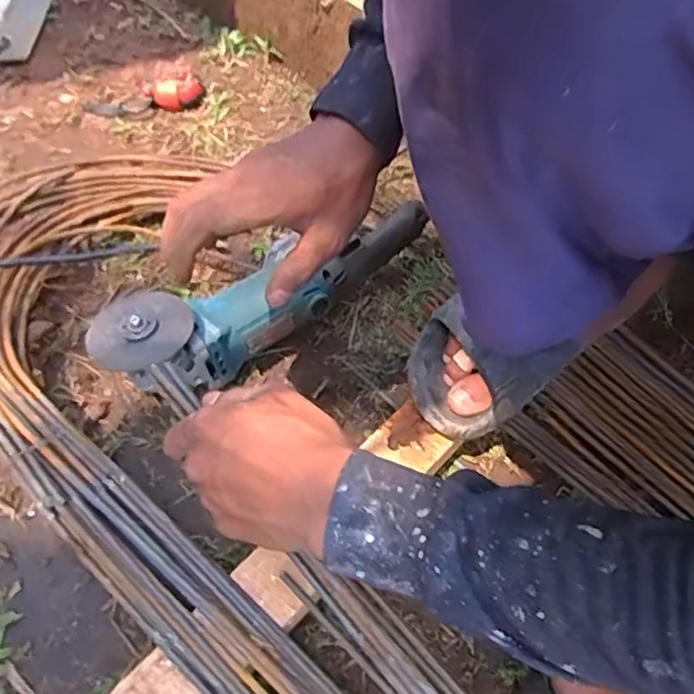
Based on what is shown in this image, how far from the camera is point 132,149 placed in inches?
29.56

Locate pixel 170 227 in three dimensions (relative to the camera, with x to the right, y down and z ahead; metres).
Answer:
(-0.106, -0.069, 0.386)

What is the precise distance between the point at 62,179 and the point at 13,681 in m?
0.481

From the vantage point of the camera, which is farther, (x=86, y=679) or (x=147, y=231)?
(x=147, y=231)

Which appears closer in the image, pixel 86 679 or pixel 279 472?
pixel 279 472

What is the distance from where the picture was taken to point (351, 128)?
1.331 ft

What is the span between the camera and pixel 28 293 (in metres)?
0.569

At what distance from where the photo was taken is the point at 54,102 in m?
0.801

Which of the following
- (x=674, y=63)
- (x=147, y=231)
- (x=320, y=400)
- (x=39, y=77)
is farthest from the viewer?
(x=39, y=77)

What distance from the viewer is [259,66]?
850mm

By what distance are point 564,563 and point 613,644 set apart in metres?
0.037

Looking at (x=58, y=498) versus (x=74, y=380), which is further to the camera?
(x=74, y=380)

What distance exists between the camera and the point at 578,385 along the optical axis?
0.532m

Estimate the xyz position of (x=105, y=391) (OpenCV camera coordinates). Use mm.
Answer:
(-217, 44, 561)

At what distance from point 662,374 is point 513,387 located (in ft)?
0.554

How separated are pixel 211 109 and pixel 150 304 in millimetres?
384

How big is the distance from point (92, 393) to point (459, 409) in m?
0.328

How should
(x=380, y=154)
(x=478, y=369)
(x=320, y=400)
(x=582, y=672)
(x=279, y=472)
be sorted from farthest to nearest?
(x=320, y=400), (x=478, y=369), (x=380, y=154), (x=279, y=472), (x=582, y=672)

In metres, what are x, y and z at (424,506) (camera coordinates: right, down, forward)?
(0.038, 0.078, 0.279)

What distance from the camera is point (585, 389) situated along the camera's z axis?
530mm

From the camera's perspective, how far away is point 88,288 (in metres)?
0.627

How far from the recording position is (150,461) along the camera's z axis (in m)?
0.521

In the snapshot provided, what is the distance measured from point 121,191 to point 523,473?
506 millimetres
